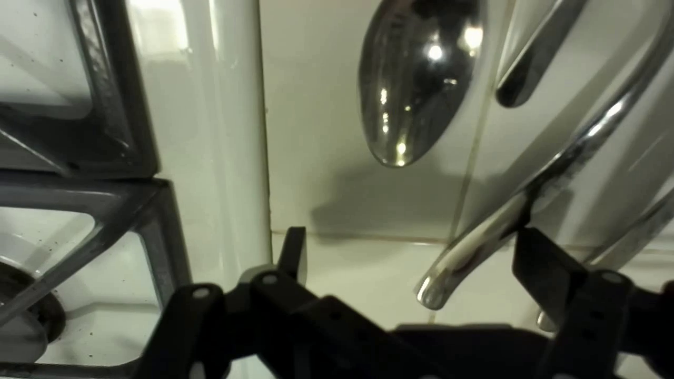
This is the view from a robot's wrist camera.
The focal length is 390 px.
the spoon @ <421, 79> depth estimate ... 0.11 m
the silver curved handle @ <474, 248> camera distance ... 0.16 m
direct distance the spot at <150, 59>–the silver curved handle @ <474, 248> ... 0.14 m
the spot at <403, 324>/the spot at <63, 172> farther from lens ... The spot at <403, 324>
